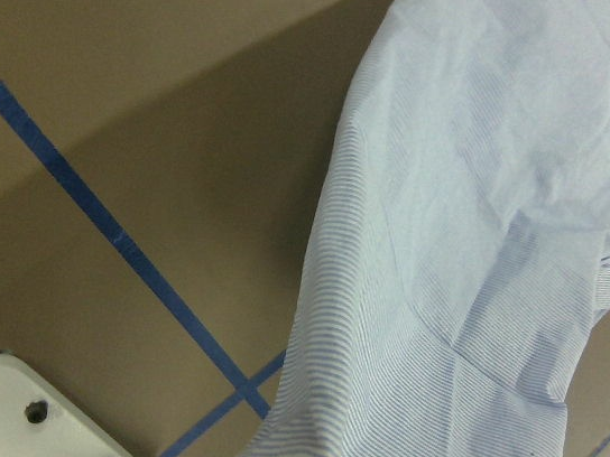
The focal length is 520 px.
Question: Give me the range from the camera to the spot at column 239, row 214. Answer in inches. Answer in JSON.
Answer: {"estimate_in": 12.1}

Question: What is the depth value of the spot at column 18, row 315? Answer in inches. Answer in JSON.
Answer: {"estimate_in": 10.5}

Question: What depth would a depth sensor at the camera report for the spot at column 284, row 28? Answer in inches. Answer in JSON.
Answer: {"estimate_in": 11.6}

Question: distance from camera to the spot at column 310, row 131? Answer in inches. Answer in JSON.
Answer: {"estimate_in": 12.4}

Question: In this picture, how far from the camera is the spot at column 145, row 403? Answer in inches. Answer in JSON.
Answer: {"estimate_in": 12.5}

